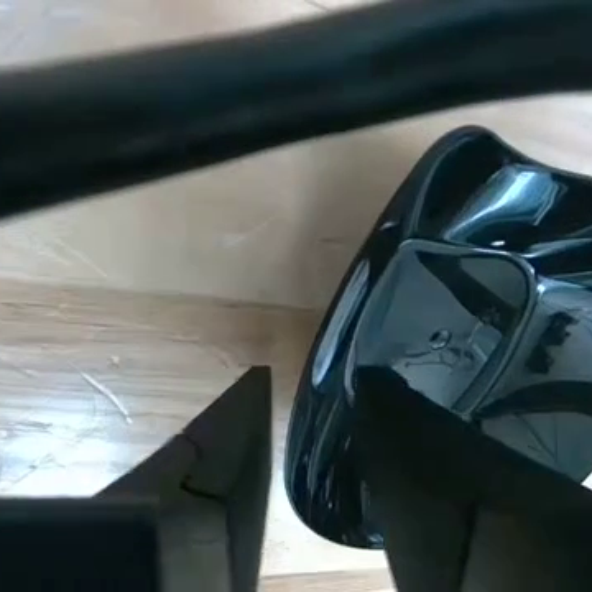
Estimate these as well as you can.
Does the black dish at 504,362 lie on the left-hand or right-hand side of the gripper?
Right
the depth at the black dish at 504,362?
4.1 inches
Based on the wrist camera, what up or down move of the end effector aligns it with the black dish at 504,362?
Up: 0.4 inches
